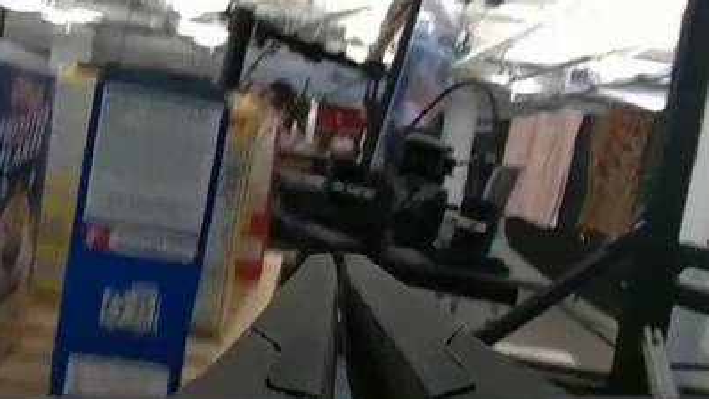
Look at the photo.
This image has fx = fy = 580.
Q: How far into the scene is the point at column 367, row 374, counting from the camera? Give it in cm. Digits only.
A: 8.4
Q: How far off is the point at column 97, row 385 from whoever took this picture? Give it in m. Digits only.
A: 0.180
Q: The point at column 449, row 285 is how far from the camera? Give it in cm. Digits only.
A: 118.8
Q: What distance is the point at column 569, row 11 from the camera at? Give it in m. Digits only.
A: 4.732
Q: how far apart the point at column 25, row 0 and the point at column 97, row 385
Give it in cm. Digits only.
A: 532.4
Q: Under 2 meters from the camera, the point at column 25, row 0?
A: no
